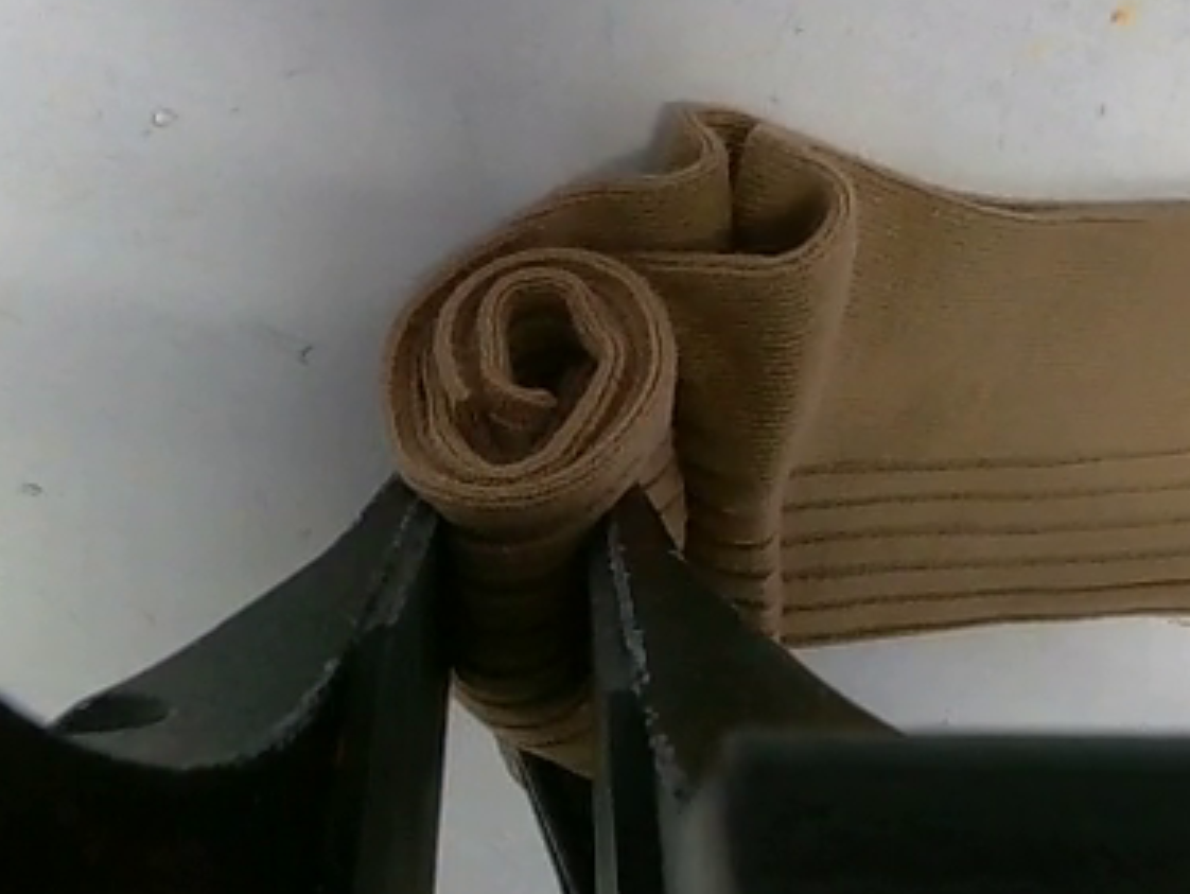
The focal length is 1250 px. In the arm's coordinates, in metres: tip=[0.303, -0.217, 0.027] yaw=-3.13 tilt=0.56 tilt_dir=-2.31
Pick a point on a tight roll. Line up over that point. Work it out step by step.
Tight roll: pixel (539, 364)
Spot straight below the gripper: (528, 486)
Gap right in the image ≈ 0.003 m
Gap up in the image ≈ 0.014 m
Image right, in the arm's axes = (cos(yaw), sin(yaw)) = (cos(-3.13), sin(-3.13)) = (-1.000, -0.012)
Image up, in the arm's axes = (-sin(yaw), cos(yaw)) = (0.012, -1.000)
Move = gap right × image right + gap up × image up = 0.003 × (-1.000, -0.012) + 0.014 × (0.012, -1.000) = (-0.003, -0.014) m
Target = tip + move = (0.303, -0.217) + (-0.003, -0.014) = (0.300, -0.231) m
Length of the move = √((-0.003)² + (-0.014)²) = 0.014 m
Lined up before the move (within 0.02 m)? 0.014 < 0.02, so yes
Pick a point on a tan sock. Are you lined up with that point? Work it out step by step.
Tan sock: pixel (1092, 412)
Spot straight below the gripper: (528, 486)
Gap right in the image ≈ 0.101 m
Gap up in the image ≈ -0.018 m (as if seen from straight overhead; perspective puts the point's pixel above the landing spot)
Image right, in the arm's axes = (cos(yaw), sin(yaw)) = (cos(-3.13), sin(-3.13)) = (-1.000, -0.012)
Image up, in the arm's axes = (-sin(yaw), cos(yaw)) = (0.012, -1.000)
Move = gap right × image right + gap up × image up = 0.101 × (-1.000, -0.012) + (-0.018) × (0.012, -1.000) = (-0.101, 0.017) m
Target = tip + move = (0.303, -0.217) + (-0.101, 0.017) = (0.202, -0.200) m
Length of the move = √((-0.101)² + 0.017²) = 0.102 m
Lined up (within 0.02 m)? 0.102 ≥ 0.02, so no
